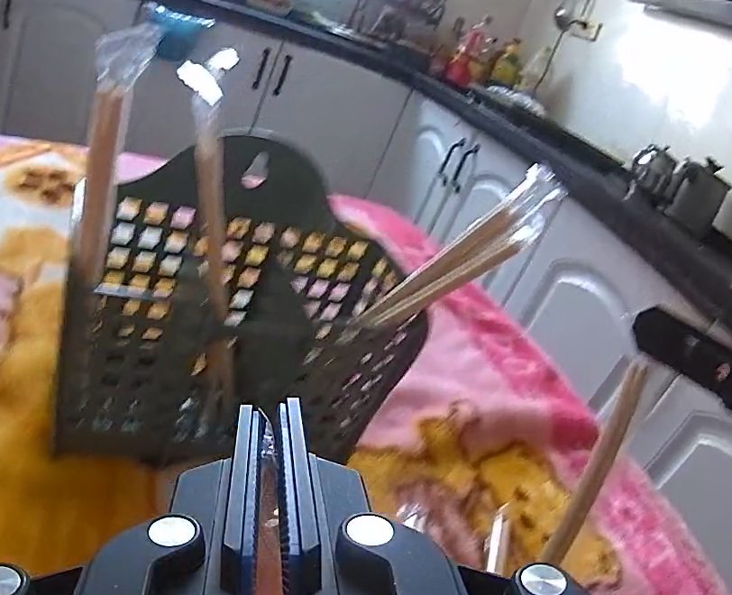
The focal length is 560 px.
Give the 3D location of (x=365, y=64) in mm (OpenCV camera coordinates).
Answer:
(18, -678, 1534)

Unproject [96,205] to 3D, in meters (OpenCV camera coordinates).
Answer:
(-0.093, -0.033, 0.177)

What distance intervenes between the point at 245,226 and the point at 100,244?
11.0 centimetres

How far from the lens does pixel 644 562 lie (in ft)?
1.210

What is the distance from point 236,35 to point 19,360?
4.465 ft

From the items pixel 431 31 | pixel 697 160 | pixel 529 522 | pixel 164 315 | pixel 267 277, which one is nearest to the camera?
pixel 164 315

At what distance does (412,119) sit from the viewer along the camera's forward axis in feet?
5.168

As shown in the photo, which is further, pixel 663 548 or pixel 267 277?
pixel 663 548

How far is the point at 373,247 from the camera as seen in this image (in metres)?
0.329

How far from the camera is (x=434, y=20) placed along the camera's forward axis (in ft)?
6.347

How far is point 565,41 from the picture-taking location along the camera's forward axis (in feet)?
5.967

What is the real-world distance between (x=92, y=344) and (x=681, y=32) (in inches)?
68.49

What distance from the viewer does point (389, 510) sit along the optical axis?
31.7cm

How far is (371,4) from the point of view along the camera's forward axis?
187.3 cm

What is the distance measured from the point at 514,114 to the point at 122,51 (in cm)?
123.5

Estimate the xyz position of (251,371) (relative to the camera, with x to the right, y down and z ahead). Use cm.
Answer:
(-5.4, 3.6, 26.1)

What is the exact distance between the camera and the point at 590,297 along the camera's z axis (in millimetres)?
843

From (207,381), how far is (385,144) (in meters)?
1.520

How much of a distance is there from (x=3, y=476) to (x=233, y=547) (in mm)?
209

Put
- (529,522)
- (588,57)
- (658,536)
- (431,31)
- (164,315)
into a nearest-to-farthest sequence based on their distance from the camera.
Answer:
(164,315) < (529,522) < (658,536) < (588,57) < (431,31)

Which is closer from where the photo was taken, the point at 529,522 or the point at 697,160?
the point at 529,522

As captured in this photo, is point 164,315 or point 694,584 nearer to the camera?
point 164,315

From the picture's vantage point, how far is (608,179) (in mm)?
1189
